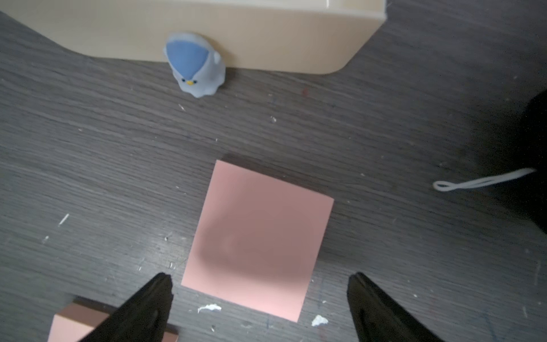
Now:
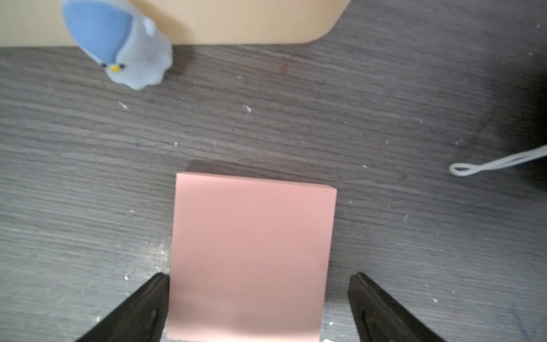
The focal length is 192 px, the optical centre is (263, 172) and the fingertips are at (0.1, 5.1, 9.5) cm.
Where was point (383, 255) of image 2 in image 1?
[372, 250]
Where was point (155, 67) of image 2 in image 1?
[213, 84]
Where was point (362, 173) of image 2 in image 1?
[360, 179]
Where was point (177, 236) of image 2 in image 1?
[205, 213]
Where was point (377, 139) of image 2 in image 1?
[374, 154]
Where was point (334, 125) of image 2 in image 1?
[340, 139]
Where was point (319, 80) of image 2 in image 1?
[331, 103]
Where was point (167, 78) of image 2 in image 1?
[217, 91]
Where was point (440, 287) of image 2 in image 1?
[420, 285]
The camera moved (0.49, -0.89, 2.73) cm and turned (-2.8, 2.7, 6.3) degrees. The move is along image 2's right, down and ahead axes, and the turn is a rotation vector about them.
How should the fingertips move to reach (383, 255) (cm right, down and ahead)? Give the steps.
Match in image 1: (372, 250)
Lens distortion: small
With the camera's turn undone = (372, 250) rotated by (2.8, -2.7, -6.3) degrees = (366, 226)
Shift in y = 226 - 255 = -29 px
Pixels from centre = 226 - 172 = 54 px
Depth = (focal length · move down - pixels from centre · move ahead) / shift = (192 · (-0.89) - 54 · 2.73) / (-29) = (-170.88 - 147.42) / (-29) = -318.3 / (-29) = 11.0 cm
Right of the camera ≈ 6.9 cm
Down from the camera ≈ 4.5 cm
From the fingertips = (right, down, depth) - fingertips = (6.9, 4.5, 11.0) - (0.1, 5.1, 9.5) = (6.8, -0.6, 1.5) cm
Between the fingers? no
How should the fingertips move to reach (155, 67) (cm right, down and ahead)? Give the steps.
Match in image 1: (213, 84)
Lens distortion: small
With the camera's turn undone = (213, 84) rotated by (2.8, -2.7, -6.3) degrees = (192, 78)
Shift in x = 192 - 155 = 37 px
Pixels from centre = 192 - 263 = -71 px
Depth = (focal length · move right - pixels from centre · move ahead) / shift = (192 · 0.49 - (-71) · 2.73) / 37 = (94.08 - (-193.83)) / 37 = 287.91 / 37 = 7.8 cm
Right of the camera ≈ -4.4 cm
Down from the camera ≈ -4.0 cm
From the fingertips = (right, down, depth) - fingertips = (-4.4, -4.0, 7.8) - (0.1, 5.1, 9.5) = (-4.5, -9.1, -1.7) cm
Between the fingers? no
